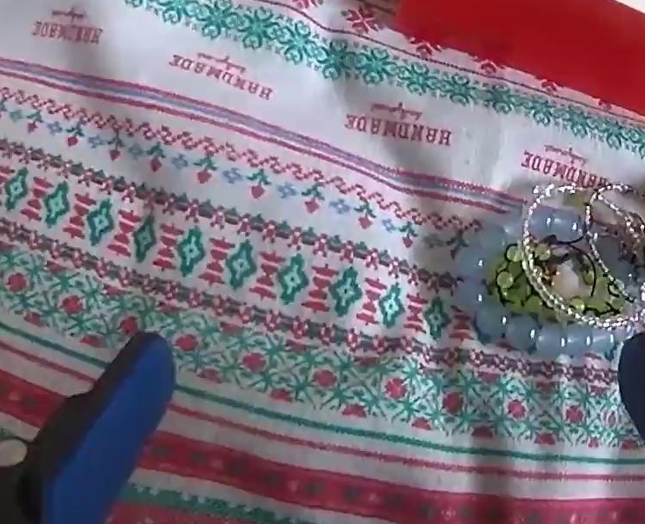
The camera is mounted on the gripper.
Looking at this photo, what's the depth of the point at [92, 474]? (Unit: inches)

3.0 in

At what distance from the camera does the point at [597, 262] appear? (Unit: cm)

17.3 cm

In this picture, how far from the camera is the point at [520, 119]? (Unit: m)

0.196 m

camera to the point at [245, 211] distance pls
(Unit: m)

0.180 m

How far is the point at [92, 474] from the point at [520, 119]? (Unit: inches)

7.4 in

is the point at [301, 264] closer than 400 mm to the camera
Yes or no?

yes

